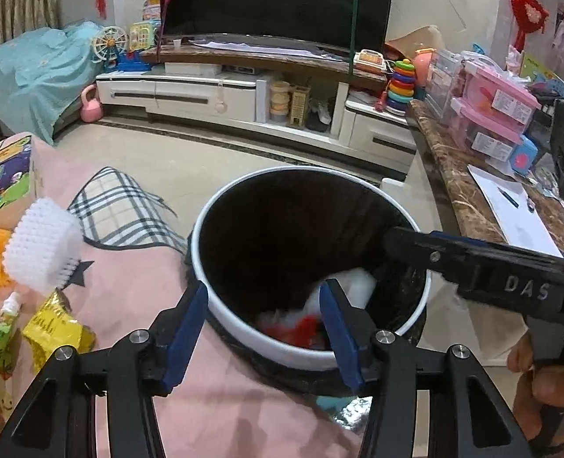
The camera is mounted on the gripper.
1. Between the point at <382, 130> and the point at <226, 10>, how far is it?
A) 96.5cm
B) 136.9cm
A)
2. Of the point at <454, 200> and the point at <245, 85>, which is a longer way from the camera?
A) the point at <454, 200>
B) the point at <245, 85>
B)
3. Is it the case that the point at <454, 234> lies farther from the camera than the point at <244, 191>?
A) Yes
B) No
A)
